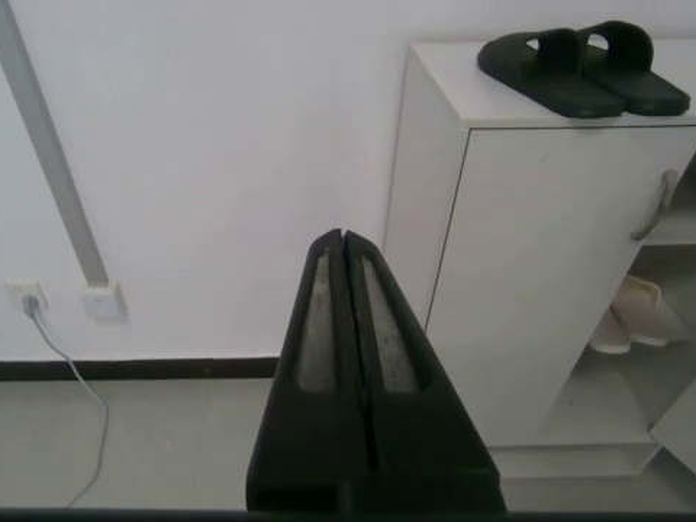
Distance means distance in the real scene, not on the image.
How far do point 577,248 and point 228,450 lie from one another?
0.756 m

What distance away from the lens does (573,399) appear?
969mm

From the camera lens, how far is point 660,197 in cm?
56.3

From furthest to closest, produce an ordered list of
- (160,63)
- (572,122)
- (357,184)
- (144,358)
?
(144,358)
(357,184)
(160,63)
(572,122)

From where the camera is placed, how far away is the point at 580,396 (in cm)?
97.2

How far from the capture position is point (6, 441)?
2.997 ft

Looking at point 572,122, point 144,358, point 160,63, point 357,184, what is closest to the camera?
point 572,122

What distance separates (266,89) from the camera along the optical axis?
27.66 inches

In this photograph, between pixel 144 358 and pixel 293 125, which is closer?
pixel 293 125

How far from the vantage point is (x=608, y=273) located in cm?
63.0

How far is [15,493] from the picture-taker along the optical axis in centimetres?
84.6

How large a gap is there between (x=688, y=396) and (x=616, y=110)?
592mm

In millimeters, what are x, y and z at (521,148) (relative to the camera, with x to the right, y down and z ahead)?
(173, -113, 499)

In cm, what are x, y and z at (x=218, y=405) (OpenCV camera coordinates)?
(-29.1, 32.1, 102.4)

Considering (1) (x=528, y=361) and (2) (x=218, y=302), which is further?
(2) (x=218, y=302)

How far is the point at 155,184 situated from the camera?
0.770 m

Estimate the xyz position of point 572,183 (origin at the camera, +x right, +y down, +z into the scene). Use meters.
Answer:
(0.238, -0.083, 0.534)

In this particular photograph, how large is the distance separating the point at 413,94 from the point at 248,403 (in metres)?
0.734

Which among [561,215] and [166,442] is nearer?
[561,215]

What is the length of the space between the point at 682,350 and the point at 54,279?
1132 mm

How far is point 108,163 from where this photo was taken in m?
0.737

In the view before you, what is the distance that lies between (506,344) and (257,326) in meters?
0.517

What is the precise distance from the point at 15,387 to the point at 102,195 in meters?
0.569
